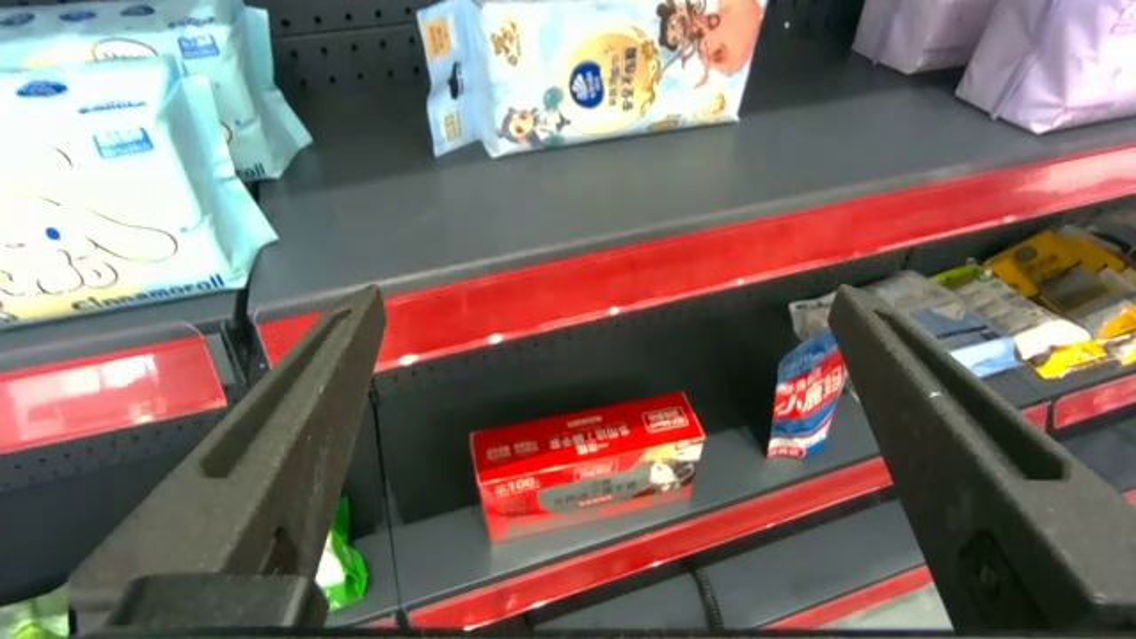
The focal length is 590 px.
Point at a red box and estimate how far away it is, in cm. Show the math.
Location: (586, 465)
Edges: (478, 488), (705, 438)
Span in pixels = sqrt((705 - 478)^2 + (488 - 438)^2) = 232 px
Real span ≈ 23.8 cm
Distance from the camera = focal length * real span / span in pixels = 590 * 23.8 / 232 = 60.5 cm
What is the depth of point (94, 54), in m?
0.344
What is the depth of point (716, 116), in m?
0.463
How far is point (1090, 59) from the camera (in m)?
0.426
